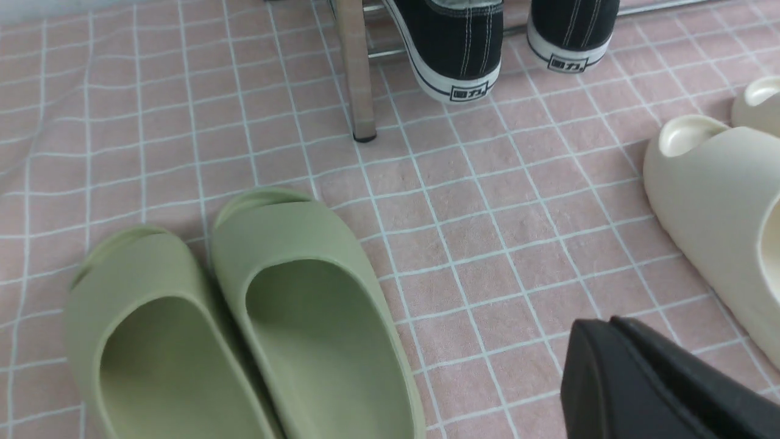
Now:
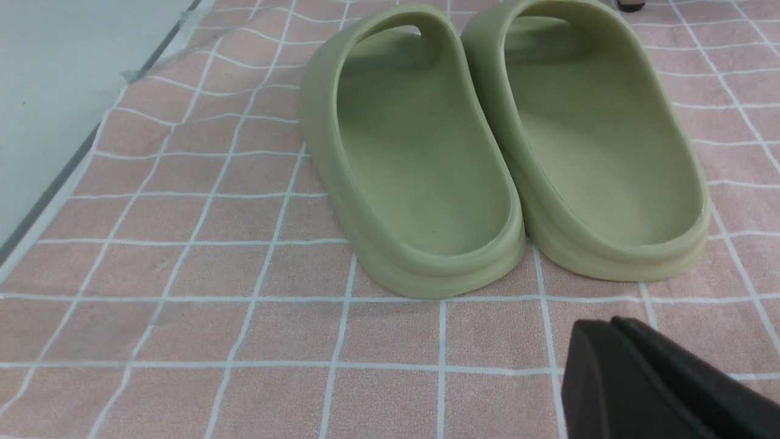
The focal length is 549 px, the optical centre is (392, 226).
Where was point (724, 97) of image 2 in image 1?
[441, 254]
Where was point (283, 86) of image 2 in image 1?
[43, 312]
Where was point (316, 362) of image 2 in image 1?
out of view
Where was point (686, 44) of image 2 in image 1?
[412, 184]
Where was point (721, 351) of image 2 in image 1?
out of view
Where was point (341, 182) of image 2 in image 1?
out of view
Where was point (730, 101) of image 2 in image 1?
[445, 258]
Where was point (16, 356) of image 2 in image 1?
out of view
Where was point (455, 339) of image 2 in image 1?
out of view
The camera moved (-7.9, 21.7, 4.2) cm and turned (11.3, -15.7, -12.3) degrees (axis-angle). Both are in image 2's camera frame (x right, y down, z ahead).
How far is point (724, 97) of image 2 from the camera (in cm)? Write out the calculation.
Same point in image 1: (441, 254)
Lens distortion: small
With the camera's turn undone = (441, 254) rotated by (-11.3, 15.7, 12.3) degrees = (584, 399)
Disparity in y = 399 - 97 = 302 px
Pixels from centre = 399 - 226 = 173 px
Depth = (focal length * move down - pixels from centre * move ahead) / disparity = (549 * 21.7 - 173 * 4.2) / 302 = (11913.3 - 726.6) / 302 = 11186.7 / 302 = 37.0 cm
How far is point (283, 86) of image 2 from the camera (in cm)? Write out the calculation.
Same point in image 1: (43, 312)
Lens distortion: small
With the camera's turn undone = (43, 312) rotated by (-11.3, 15.7, 12.3) degrees = (198, 353)
Disparity in y = 353 - 86 = 267 px
Pixels from centre = 353 - 226 = 127 px
Depth = (focal length * move down - pixels from centre * move ahead) / disparity = (549 * 21.7 - 127 * 4.2) / 267 = (11913.3 - 533.4) / 267 = 11379.9 / 267 = 42.6 cm
